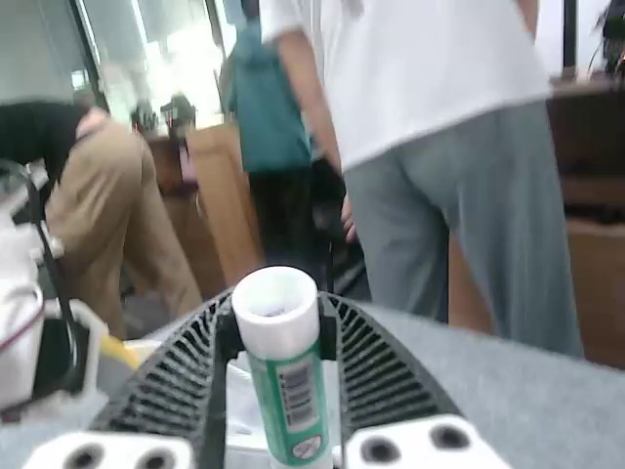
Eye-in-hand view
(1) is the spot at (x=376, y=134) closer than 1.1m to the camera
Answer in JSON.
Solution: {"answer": true}
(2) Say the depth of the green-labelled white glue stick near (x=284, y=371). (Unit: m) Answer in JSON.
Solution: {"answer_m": 0.122}
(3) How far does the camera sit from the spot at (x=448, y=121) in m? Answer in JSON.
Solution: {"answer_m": 0.626}
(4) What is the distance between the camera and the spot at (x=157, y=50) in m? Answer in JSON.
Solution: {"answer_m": 2.853}
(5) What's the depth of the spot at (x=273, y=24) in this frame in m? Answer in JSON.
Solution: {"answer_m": 0.737}
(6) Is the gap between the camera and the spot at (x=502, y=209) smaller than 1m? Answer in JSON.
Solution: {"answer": true}
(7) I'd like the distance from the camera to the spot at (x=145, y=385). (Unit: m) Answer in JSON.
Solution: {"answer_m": 0.092}
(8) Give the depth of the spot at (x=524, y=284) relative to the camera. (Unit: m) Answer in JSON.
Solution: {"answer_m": 0.732}
